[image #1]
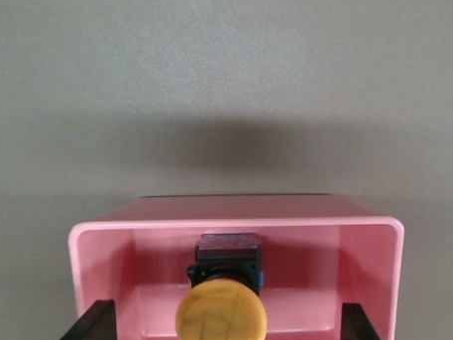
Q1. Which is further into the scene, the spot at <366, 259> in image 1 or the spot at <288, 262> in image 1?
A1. The spot at <288, 262> in image 1.

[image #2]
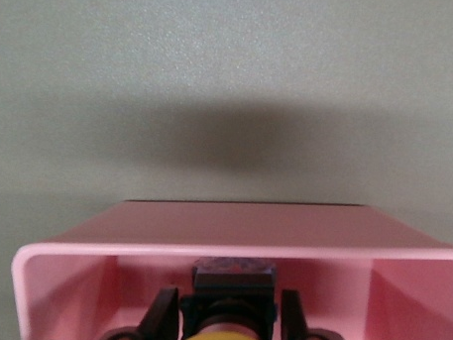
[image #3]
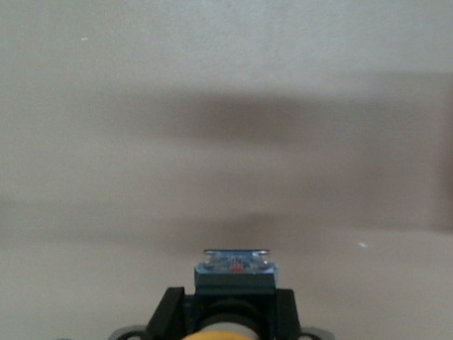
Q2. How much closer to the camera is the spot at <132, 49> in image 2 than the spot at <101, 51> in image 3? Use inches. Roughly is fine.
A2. 3in.

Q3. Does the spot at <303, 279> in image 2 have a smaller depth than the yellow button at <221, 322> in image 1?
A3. No.

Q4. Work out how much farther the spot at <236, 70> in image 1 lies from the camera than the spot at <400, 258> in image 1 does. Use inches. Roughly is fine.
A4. Around 2in.

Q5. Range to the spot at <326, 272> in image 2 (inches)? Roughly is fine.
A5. Around 8in.

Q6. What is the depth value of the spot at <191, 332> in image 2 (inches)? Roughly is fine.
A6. Around 6in.

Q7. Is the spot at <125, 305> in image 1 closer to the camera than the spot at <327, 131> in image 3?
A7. Yes.

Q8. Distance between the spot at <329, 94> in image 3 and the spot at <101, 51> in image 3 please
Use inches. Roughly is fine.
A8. Around 6in.

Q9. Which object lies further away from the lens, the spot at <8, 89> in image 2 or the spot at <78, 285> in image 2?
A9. The spot at <8, 89> in image 2.

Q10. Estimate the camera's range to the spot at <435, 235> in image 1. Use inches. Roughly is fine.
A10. Around 9in.

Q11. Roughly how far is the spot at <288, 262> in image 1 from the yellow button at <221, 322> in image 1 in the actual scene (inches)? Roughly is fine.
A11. Around 4in.

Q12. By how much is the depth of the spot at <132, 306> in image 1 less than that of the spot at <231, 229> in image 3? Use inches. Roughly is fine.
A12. 2in.

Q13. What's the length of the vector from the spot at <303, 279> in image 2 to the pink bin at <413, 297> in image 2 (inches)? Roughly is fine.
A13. Around 2in.

